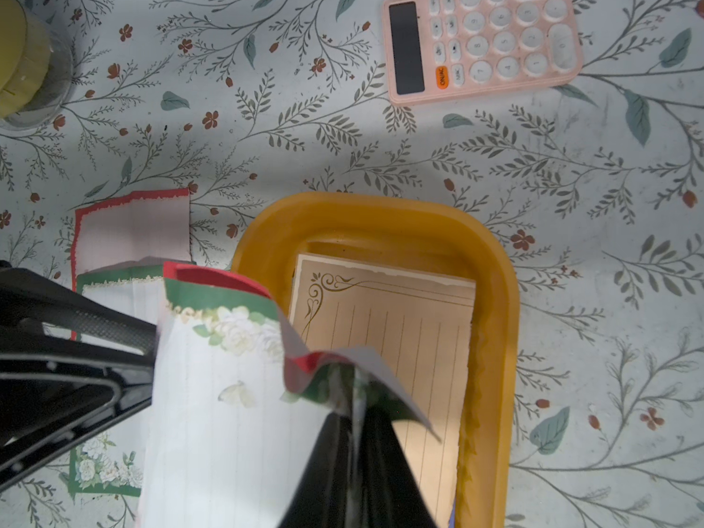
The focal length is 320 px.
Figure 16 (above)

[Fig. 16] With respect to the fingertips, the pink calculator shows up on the right side of the frame.
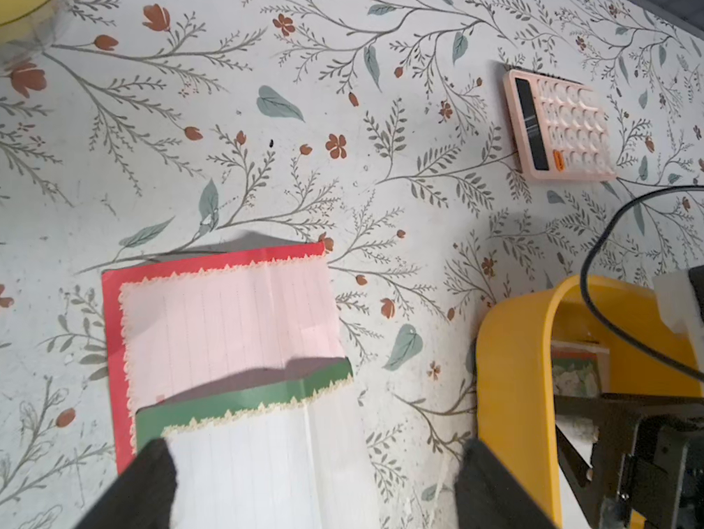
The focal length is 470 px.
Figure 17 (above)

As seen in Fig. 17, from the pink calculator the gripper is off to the left.
